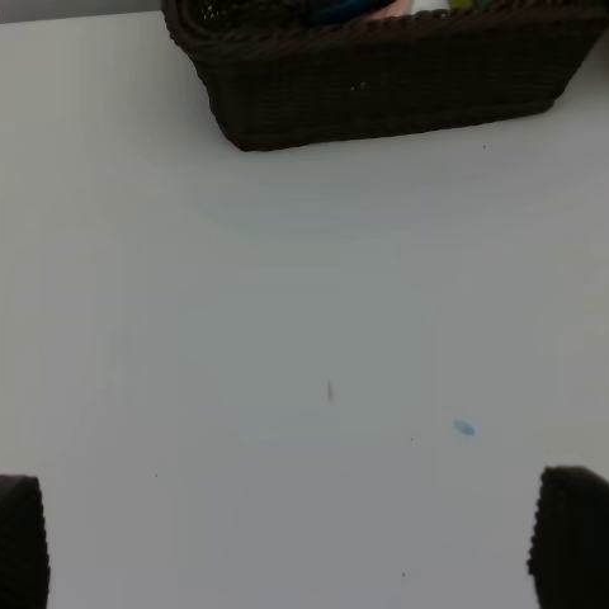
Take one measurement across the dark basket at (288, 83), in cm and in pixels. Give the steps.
Actual span ≈ 24.4 cm
Edge pixels: (198, 74), (572, 74)
Span in the image = 572 − 198 = 374 px
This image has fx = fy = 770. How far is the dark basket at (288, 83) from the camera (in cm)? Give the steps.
Distance from the camera = focal length × actual span ÷ span in the image = 770 × 24.4 ÷ 374 = 50.2 cm
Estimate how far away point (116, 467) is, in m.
0.392
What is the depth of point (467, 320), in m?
0.441
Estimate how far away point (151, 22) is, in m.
0.618
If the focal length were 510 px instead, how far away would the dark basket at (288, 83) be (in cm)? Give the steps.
Distance from the camera = focal length × actual span ÷ span in the image = 510 × 24.4 ÷ 374 = 33.3 cm
